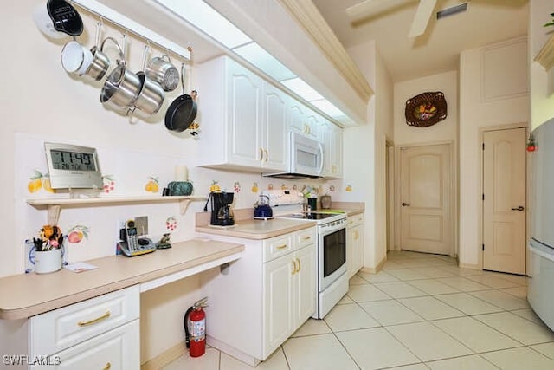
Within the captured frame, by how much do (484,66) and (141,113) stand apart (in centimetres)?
469

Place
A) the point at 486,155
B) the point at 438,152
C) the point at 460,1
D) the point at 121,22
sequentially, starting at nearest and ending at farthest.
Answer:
1. the point at 121,22
2. the point at 460,1
3. the point at 486,155
4. the point at 438,152

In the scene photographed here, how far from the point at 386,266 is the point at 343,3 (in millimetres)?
3601

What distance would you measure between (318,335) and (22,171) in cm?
221

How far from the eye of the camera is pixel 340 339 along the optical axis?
2.09m

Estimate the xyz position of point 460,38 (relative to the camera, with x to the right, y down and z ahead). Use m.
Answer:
(2.56, -2.05, 3.64)

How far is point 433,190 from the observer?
475 centimetres

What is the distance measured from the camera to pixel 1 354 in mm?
1093

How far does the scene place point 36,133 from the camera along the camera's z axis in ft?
4.08

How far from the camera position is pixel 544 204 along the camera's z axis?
2.15m

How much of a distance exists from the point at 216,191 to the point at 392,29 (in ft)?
10.6

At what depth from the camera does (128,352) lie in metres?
1.12

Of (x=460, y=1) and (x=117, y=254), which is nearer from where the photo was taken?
(x=117, y=254)

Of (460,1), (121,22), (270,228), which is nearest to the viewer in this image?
(121,22)

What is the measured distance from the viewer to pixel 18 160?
3.90ft

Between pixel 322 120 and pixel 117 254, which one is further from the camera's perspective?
pixel 322 120

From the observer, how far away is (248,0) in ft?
4.77

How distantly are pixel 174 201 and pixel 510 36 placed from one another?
4864 millimetres

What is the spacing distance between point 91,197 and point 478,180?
15.4ft

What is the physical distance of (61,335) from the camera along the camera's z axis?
925 mm

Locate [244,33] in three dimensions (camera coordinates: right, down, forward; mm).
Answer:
(-192, -895, 1536)

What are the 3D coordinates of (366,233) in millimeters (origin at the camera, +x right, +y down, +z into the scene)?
(1291, 699, 3748)

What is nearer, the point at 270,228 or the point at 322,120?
the point at 270,228
